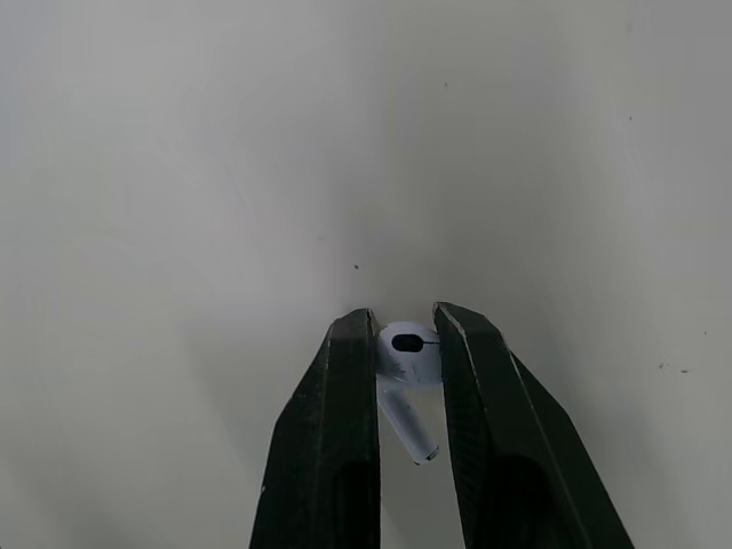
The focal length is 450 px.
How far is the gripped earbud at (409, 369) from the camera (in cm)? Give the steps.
Actual size ≈ 3.0 cm
Edges: (409, 321), (409, 454)
Size in pixels = 454 - 321 = 133 px
Distance from the camera = focal length · actual size / size in pixels = 450 · 3.0 / 133 = 10.2 cm
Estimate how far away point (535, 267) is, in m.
0.097
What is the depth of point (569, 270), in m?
0.097
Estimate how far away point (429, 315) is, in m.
0.100
